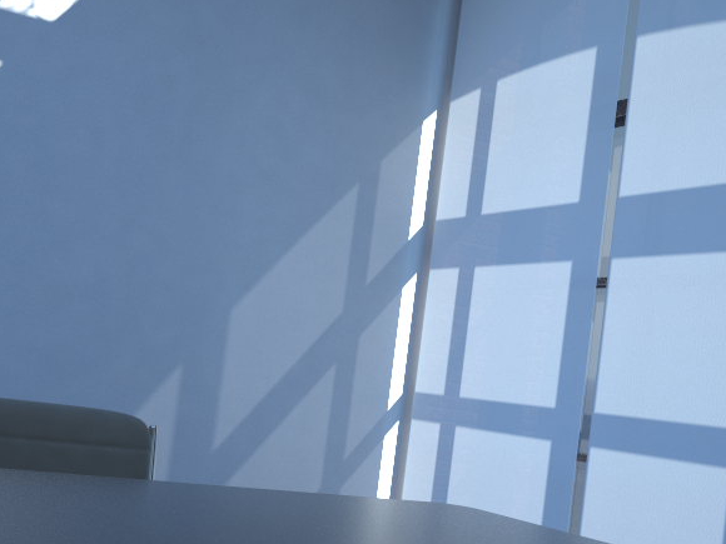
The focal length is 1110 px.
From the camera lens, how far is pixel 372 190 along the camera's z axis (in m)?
5.58

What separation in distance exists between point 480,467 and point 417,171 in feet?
5.19

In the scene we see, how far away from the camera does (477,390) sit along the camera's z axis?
5.11 metres

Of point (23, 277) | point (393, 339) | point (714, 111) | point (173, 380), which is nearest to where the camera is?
point (714, 111)

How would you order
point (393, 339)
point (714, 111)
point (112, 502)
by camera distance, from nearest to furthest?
point (112, 502), point (714, 111), point (393, 339)

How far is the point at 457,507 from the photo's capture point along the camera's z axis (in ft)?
7.81

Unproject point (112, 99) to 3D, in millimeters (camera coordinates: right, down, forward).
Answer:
(-1112, -765, 4900)

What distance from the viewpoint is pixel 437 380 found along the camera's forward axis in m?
5.40

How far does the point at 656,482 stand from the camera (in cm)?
410

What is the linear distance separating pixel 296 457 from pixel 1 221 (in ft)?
5.81

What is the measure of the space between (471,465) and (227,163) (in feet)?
5.89

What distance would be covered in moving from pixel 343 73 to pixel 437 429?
5.91 ft

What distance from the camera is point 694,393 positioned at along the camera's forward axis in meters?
4.03

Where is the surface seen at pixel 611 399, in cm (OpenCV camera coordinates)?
(97, 50, 437)

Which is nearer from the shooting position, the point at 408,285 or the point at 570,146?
the point at 570,146

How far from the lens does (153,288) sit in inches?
195

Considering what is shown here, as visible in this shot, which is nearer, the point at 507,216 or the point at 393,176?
the point at 507,216

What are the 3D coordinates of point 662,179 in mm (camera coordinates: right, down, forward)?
(1143, -351, 4346)

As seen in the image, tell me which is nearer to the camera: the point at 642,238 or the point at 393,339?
the point at 642,238

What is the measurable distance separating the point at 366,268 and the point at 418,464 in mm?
1004

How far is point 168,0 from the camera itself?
5.05 meters

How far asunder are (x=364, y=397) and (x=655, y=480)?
177 centimetres

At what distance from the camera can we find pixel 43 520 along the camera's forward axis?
1.40m
